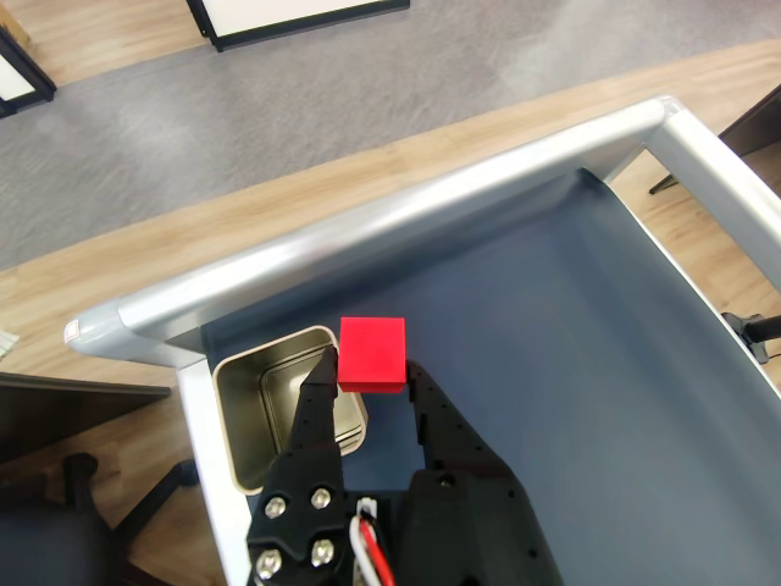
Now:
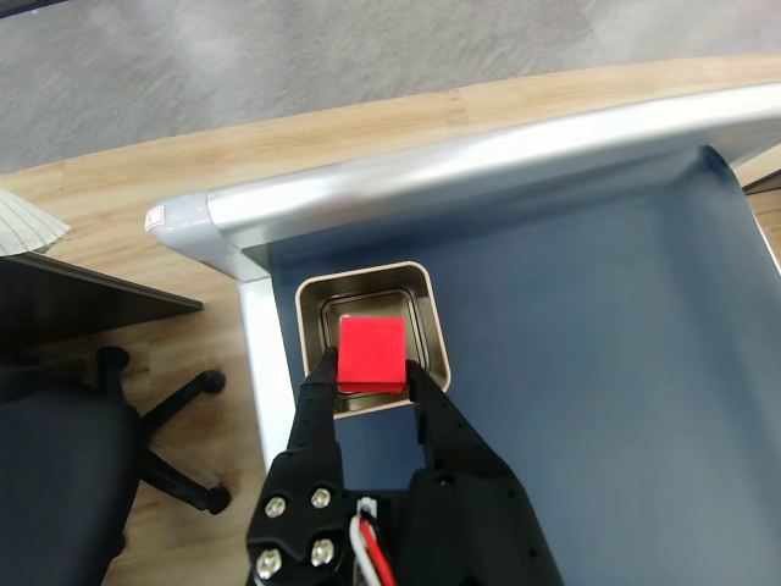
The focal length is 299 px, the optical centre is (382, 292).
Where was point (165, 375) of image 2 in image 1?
[137, 474]
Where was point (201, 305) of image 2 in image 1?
[169, 390]
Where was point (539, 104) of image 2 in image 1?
[467, 144]
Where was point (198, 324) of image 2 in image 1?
[168, 411]
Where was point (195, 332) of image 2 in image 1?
[166, 421]
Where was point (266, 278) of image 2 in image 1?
[202, 360]
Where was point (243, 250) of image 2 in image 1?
[168, 341]
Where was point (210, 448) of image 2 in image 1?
[197, 548]
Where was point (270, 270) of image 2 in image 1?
[205, 351]
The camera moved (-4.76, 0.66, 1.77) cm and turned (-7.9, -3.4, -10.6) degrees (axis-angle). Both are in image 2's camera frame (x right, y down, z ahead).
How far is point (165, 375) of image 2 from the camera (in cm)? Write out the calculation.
Same point in image 1: (137, 474)
Lens distortion: small
With the camera's turn undone = (137, 474) rotated by (7.9, 3.4, 10.6) degrees = (156, 375)
Parallax in x = 156 − 165 = -9 px, too small to triangulate
Depth by eye ≈ 106.3 cm
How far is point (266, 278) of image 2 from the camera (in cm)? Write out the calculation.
Same point in image 1: (202, 360)
Lens distortion: small
With the camera's turn undone = (202, 360) rotated by (7.9, 3.4, 10.6) degrees = (222, 286)
Parallax in x = 222 − 266 = -44 px
Pixels from centre = 222 − 382 = -160 px
Depth = (focal length × move right − pixels from centre × move ahead) ÷ parallax = (299 × (-4.76) − (-160) × 1.77) ÷ (-44) = (-1423.24 − (-283.2)) ÷ (-44) = -1140.04 ÷ (-44) = 25.9 cm
